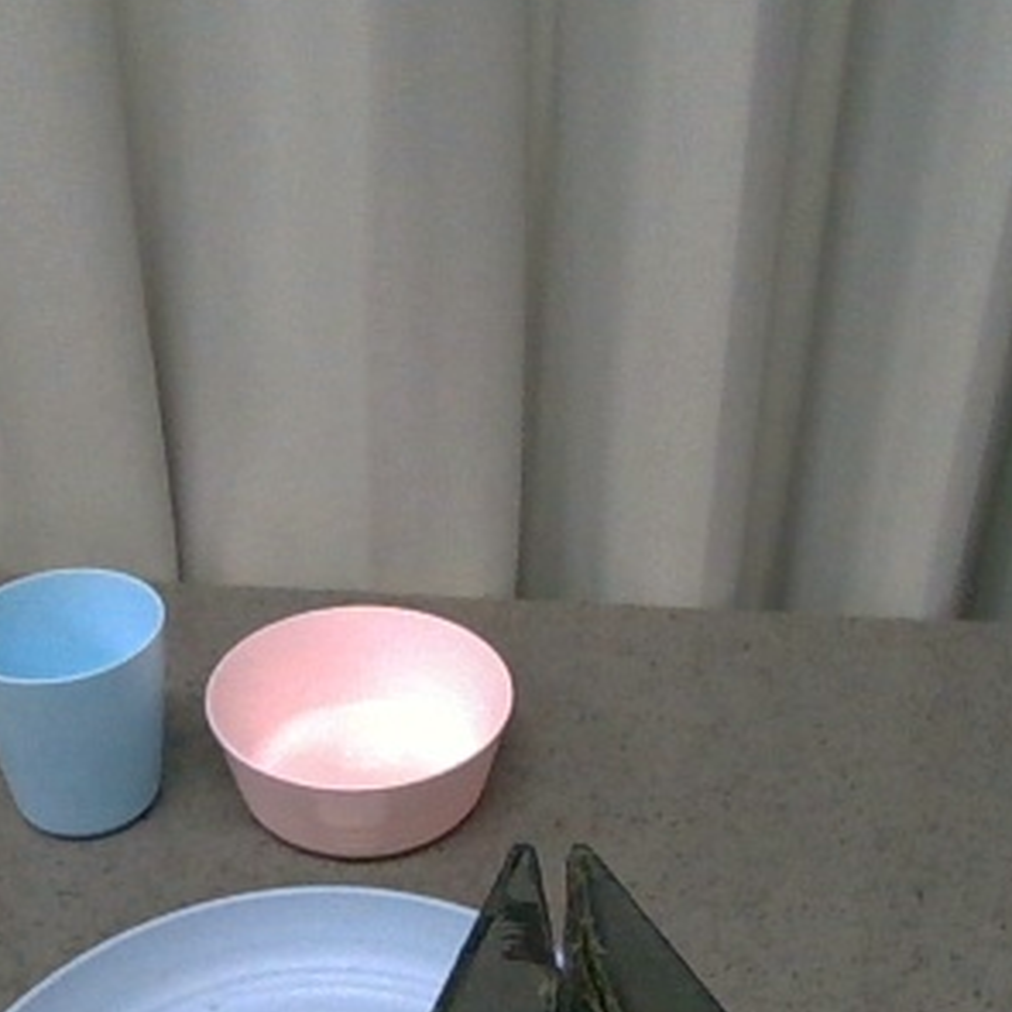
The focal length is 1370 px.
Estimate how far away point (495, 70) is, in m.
0.558
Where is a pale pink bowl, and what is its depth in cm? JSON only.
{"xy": [358, 718], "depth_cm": 58.1}
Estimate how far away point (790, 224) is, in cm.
60.1
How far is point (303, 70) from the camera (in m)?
0.554
